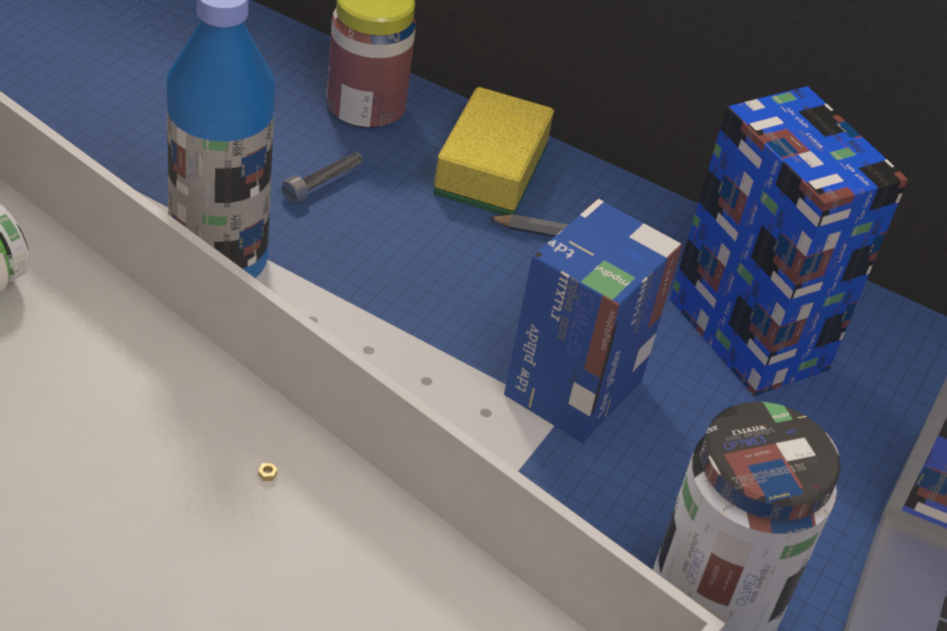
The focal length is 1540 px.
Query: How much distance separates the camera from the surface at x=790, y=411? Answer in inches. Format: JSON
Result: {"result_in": 31}
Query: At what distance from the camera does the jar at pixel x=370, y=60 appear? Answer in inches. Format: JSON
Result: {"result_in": 44}
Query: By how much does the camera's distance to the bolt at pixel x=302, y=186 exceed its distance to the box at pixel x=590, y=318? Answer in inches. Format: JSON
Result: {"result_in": 7}
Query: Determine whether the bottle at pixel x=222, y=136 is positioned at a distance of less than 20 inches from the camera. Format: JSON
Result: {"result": false}
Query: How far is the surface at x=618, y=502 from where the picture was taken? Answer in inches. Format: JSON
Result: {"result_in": 37}
